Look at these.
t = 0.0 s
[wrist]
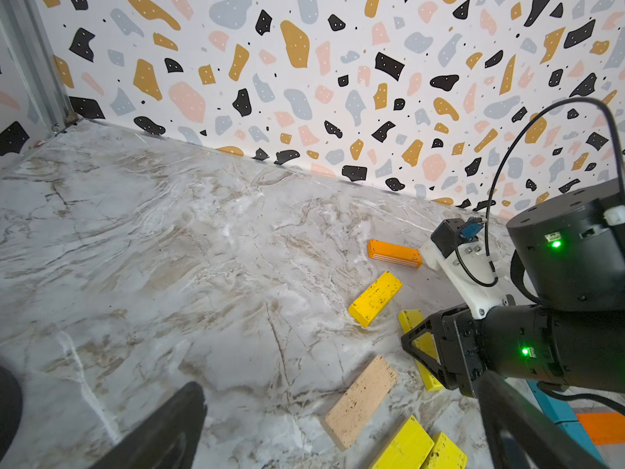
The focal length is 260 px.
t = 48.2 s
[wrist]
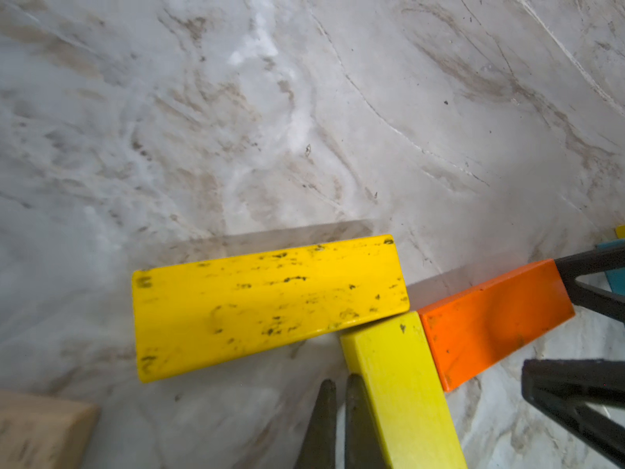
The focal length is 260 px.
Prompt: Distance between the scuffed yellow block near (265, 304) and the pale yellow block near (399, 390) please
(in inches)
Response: About 2.1 in.

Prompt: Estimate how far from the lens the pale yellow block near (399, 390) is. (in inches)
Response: About 3.4 in.

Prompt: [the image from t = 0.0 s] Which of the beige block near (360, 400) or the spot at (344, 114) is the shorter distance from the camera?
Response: The beige block near (360, 400).

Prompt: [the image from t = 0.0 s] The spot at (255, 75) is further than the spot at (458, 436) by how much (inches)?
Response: About 8.1 in.

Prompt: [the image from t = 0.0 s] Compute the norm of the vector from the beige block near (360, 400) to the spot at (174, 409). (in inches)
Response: About 8.1 in.

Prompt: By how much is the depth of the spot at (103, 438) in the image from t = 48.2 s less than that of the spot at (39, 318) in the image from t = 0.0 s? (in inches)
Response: 6.8 in.

